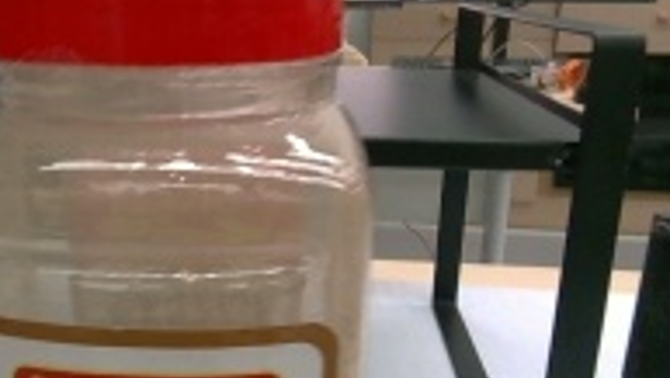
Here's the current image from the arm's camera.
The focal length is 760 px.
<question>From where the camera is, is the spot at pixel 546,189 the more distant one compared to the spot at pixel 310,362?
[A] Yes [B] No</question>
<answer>A</answer>
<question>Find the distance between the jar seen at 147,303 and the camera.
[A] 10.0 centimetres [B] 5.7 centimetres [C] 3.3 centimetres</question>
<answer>A</answer>
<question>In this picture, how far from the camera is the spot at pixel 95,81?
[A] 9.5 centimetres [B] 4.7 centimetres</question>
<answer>A</answer>
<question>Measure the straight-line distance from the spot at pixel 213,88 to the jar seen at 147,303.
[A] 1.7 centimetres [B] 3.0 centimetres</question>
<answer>B</answer>
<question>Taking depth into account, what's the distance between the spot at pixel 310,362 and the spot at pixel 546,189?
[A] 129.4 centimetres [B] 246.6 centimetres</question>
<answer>B</answer>
